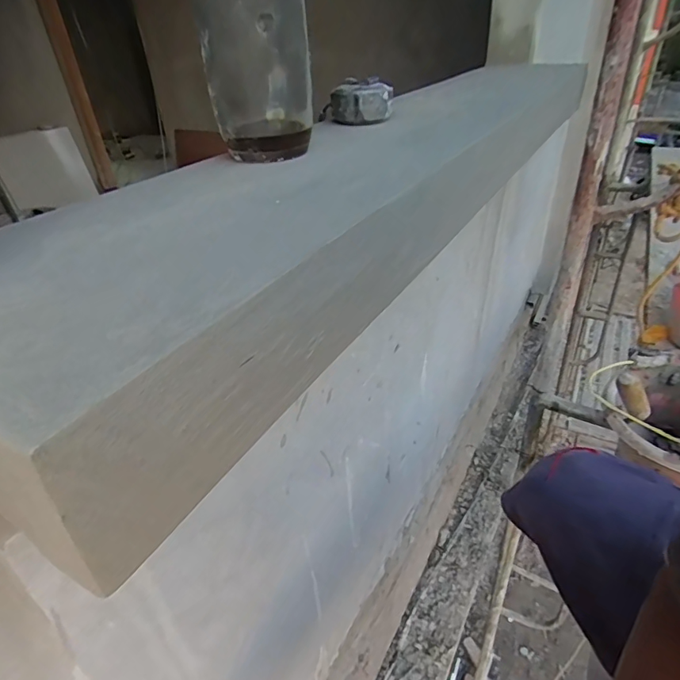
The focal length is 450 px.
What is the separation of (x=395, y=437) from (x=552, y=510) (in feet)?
1.007

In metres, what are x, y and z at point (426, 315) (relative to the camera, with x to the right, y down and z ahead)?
(0.137, -0.038, 0.715)

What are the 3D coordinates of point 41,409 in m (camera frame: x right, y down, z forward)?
(-0.087, 0.020, 0.132)

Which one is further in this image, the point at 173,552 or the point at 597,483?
the point at 597,483

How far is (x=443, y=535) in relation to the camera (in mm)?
1311

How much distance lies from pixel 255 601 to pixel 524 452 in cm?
100.3

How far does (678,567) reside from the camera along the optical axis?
29.6 cm

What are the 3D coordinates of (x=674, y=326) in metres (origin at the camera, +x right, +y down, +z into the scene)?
(0.853, -0.035, 1.150)

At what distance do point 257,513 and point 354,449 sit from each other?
19.9cm

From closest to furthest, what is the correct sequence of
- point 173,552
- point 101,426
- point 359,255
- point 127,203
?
point 101,426
point 359,255
point 127,203
point 173,552

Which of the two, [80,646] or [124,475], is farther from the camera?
[80,646]

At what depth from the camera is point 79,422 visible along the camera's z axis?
0.131m

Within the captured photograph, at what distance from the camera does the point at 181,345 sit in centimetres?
15.7

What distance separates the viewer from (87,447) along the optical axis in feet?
0.441

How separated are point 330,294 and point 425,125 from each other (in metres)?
0.489

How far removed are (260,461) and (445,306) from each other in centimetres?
49.8

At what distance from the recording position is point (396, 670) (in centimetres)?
105.2

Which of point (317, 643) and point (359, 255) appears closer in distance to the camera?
point (359, 255)

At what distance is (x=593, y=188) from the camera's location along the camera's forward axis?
2.970 ft

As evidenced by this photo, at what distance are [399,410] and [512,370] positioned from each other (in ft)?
4.264

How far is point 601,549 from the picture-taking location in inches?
17.49

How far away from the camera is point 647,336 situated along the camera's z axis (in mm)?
1197

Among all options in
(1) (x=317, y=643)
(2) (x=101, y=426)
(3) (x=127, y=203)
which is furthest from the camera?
(1) (x=317, y=643)
